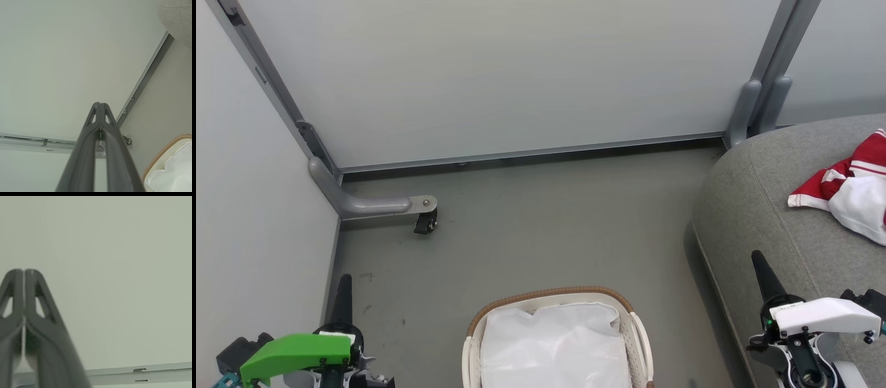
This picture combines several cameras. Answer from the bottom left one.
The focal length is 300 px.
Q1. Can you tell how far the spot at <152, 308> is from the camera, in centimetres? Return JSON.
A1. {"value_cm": 78.1}

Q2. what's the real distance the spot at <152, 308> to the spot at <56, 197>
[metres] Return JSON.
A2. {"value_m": 0.359}

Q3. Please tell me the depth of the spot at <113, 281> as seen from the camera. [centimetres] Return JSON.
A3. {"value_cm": 72.7}

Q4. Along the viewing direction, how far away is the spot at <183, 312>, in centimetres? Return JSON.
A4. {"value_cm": 78.9}

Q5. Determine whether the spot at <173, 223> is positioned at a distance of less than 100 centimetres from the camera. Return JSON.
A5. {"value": true}

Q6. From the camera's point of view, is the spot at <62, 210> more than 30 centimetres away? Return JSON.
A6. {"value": true}

